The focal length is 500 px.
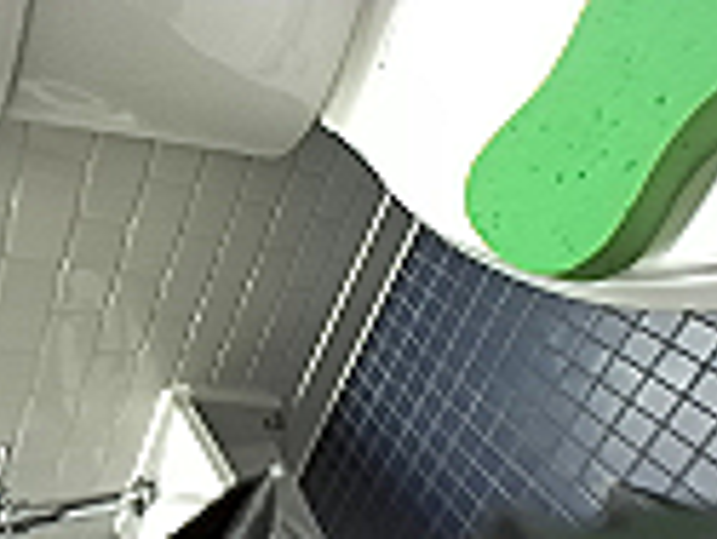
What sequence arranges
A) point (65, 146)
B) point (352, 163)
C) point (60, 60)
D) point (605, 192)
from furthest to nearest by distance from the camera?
point (352, 163) > point (65, 146) > point (60, 60) > point (605, 192)

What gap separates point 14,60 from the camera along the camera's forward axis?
1.546ft

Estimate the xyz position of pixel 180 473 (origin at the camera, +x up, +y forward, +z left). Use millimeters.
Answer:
(-365, 887, 318)

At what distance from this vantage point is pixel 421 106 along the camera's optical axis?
524 millimetres

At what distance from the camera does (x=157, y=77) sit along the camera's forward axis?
547mm

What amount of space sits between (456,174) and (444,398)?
620 millimetres

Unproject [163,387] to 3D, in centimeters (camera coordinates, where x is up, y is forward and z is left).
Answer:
(-22.7, 95.7, 37.5)

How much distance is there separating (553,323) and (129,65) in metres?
0.723

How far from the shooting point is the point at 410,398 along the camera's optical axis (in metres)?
1.062

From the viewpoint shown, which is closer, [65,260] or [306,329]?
[65,260]

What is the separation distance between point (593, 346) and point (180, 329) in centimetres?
71.2

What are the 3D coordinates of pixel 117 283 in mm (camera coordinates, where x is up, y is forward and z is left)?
(-24, 815, 395)

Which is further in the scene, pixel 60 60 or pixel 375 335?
pixel 375 335

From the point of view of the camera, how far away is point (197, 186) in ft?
2.669

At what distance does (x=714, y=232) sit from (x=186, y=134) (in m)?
0.564

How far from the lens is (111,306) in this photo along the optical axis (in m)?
0.828

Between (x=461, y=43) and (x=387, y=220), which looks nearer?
(x=461, y=43)

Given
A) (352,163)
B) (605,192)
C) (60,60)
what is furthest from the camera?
(352,163)

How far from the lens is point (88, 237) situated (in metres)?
0.755

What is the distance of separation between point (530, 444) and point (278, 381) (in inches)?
21.37

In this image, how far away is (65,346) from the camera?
81.7cm

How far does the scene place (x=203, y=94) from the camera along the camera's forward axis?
58.5 cm

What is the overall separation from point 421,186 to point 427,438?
66.7 centimetres
